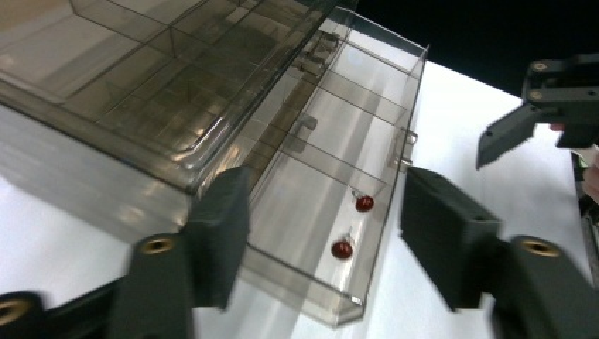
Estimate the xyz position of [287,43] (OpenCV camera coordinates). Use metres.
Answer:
(-0.006, -0.059, 0.142)

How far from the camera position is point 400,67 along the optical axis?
0.27 m

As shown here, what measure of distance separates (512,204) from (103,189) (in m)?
0.29

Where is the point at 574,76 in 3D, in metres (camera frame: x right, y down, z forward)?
(0.150, -0.051, 0.166)

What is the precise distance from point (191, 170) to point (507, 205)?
0.863ft

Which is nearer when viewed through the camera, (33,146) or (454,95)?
(33,146)

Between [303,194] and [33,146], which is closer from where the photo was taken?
[33,146]

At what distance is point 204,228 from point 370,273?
90mm

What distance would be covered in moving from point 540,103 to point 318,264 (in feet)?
0.50

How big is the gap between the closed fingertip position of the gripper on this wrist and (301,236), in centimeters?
9.6

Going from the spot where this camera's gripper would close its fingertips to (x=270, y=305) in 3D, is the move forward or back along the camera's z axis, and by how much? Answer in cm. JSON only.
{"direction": "forward", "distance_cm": 6.1}

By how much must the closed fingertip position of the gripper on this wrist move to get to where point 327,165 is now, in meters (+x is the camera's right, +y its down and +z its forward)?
(0.011, -0.010, 0.122)

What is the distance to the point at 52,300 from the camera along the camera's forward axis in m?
0.15

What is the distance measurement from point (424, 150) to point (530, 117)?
10.9 centimetres

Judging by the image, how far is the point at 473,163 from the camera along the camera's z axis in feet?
0.90

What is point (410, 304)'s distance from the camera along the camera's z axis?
19.1cm

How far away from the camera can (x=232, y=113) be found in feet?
0.36

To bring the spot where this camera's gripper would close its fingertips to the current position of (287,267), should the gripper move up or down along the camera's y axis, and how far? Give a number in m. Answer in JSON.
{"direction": "down", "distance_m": 0.033}

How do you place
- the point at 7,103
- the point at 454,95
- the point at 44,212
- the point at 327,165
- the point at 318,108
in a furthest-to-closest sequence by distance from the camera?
the point at 454,95 > the point at 318,108 > the point at 327,165 > the point at 44,212 > the point at 7,103

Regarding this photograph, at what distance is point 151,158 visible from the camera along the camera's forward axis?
0.308ft

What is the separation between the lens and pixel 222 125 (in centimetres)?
10.6

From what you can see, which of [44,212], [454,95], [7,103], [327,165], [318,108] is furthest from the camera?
[454,95]

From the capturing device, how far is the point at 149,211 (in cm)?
11.9

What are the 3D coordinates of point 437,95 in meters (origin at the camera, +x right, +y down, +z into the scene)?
(0.143, -0.077, 0.318)

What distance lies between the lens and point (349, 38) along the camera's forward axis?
0.28 meters

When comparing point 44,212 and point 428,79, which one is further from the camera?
point 428,79

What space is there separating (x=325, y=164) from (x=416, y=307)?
11.4 centimetres
